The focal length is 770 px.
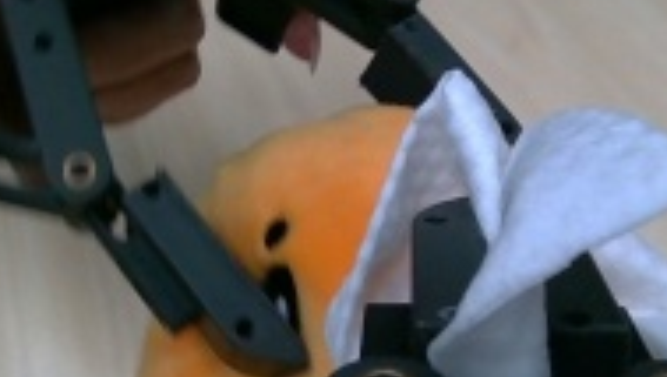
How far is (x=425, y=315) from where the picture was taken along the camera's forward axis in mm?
77

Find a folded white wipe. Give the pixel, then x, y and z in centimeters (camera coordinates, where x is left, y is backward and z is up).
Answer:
(509, 311), at (-1.7, -7.2, -1.2)

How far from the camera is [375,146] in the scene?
0.385 ft

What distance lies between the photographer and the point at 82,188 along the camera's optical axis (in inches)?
4.92

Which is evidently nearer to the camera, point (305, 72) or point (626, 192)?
point (626, 192)

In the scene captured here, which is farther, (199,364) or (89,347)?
(89,347)

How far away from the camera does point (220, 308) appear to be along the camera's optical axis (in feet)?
0.401

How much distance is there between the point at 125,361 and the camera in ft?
0.783

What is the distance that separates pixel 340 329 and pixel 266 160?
37 mm

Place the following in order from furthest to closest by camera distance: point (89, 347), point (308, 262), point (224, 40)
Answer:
point (224, 40), point (89, 347), point (308, 262)

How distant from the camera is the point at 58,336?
0.809 feet

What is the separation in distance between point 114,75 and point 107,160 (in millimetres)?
73

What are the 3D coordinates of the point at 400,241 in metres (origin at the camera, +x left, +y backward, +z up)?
(-0.009, -0.102, -0.007)

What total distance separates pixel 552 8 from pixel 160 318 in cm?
27.7

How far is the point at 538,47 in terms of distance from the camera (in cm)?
33.1

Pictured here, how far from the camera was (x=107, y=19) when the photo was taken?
0.186 metres

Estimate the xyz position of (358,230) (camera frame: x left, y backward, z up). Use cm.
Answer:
(-0.4, -10.8, -0.6)
